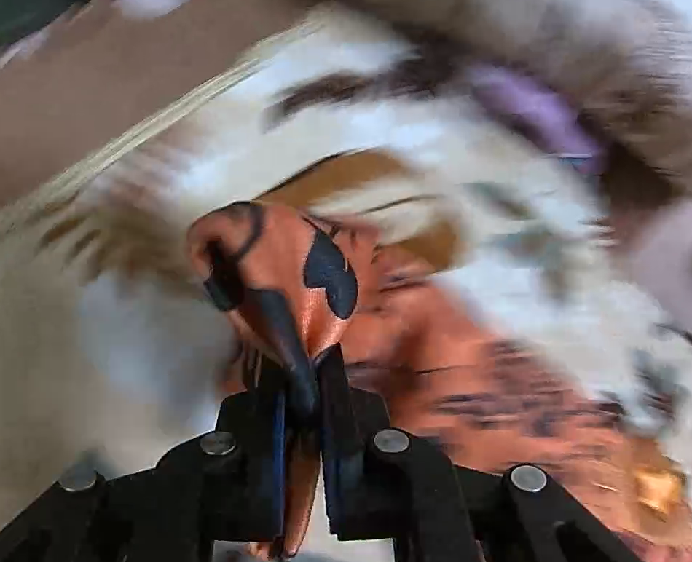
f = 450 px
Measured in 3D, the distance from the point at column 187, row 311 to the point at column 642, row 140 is 16.9 inches.
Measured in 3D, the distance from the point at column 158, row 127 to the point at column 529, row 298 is 13.0 inches.
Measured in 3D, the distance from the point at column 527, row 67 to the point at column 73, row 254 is 15.3 inches.
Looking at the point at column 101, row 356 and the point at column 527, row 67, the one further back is the point at column 527, row 67.
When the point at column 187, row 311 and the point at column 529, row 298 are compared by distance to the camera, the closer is the point at column 187, row 311.
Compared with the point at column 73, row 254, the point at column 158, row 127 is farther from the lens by 2.4 inches.
